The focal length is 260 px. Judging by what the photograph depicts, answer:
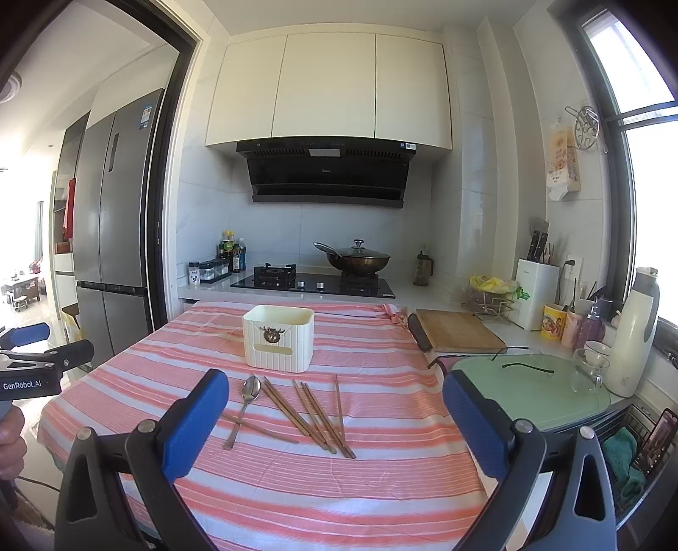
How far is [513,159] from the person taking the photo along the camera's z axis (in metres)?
0.778

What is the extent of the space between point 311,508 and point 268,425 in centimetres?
19.1

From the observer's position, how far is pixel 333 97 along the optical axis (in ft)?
3.313

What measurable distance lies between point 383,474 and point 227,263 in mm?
1364

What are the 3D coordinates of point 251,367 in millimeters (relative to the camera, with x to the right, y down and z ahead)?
(-205, 183, 602)

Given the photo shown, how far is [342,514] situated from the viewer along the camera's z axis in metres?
0.242

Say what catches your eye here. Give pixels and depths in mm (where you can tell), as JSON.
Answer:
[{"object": "thermos", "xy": [636, 331]}, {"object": "sink", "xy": [534, 390], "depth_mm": 374}, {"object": "wooden cutting board", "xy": [460, 331], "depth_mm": 695}, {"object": "cream utensil holder", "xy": [279, 337], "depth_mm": 578}, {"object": "knife block", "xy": [536, 293], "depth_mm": 714}, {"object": "pink striped tablecloth", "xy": [339, 488], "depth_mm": 289}]

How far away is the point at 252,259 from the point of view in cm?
160.6

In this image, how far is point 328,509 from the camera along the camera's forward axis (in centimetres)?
24.9

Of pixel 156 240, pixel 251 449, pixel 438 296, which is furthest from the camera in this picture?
pixel 438 296

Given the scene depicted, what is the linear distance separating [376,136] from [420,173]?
49.3 centimetres

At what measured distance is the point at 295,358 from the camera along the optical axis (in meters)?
0.590

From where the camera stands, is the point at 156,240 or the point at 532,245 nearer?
the point at 532,245

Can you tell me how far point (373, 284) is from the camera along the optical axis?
4.059 feet

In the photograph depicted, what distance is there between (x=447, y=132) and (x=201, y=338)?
136.3cm

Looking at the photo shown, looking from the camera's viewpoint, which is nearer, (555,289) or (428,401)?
(428,401)

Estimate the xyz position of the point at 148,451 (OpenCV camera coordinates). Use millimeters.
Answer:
(-57, 49, 53)

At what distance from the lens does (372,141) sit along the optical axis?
106.3cm
